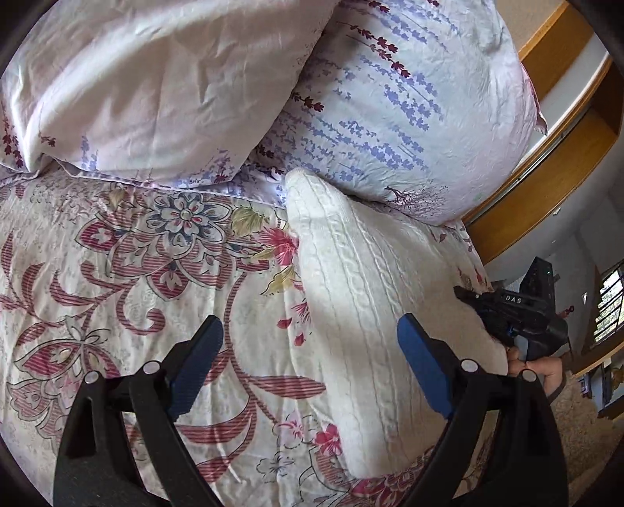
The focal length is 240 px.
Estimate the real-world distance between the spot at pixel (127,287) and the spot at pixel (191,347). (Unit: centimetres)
About 8.1 centimetres

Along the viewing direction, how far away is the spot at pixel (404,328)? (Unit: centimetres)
About 10.4 centimetres

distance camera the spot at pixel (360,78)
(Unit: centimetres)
About 16.4 centimetres

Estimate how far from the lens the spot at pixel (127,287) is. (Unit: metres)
About 0.117 metres

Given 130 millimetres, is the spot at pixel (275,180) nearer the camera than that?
No

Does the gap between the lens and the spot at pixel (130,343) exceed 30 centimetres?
No

